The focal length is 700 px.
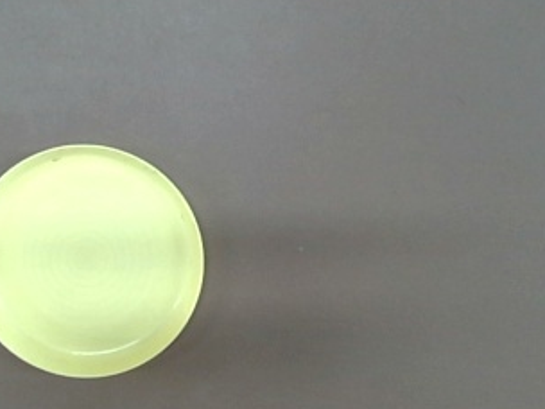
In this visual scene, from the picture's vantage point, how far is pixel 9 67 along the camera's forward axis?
1.691ft

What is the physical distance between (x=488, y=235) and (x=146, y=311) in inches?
11.12

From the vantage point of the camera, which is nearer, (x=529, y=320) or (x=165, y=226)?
(x=165, y=226)

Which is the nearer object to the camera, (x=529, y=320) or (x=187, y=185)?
(x=187, y=185)

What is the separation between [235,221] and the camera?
558 millimetres

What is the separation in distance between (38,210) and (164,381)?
17.4 centimetres

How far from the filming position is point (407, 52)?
56.5cm

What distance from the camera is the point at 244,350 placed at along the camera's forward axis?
57.2 cm

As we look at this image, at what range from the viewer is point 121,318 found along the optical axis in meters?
0.548

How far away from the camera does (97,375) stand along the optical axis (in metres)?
0.539

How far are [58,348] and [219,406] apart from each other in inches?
5.58

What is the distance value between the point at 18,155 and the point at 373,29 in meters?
0.294

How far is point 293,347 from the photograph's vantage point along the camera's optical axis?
57.8cm

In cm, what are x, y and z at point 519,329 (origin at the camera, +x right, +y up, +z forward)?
(19.9, -10.3, 60.7)

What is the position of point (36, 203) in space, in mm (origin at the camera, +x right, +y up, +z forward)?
(-186, 1, 528)

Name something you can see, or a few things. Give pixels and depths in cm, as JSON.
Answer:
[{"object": "yellow plate", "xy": [85, 262], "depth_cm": 53.9}]

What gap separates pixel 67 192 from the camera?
0.531 meters
